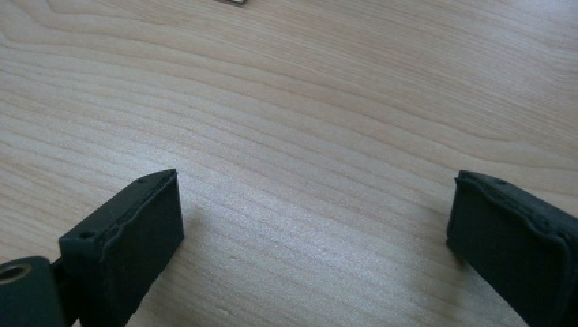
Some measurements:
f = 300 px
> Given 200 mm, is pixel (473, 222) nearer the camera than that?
yes
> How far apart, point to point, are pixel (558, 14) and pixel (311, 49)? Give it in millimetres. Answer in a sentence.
It comes to 124 mm.
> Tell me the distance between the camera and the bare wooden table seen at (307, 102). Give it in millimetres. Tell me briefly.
Somewhere near 123 mm.
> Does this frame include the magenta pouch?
no
